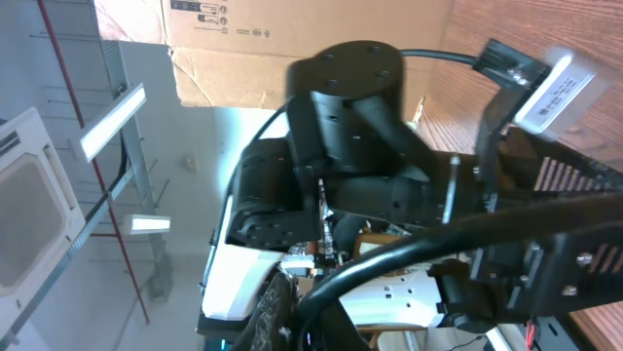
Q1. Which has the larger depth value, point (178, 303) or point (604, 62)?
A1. Point (178, 303).

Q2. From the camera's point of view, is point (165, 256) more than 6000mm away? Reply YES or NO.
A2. NO.

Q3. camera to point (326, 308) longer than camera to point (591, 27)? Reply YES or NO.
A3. NO.

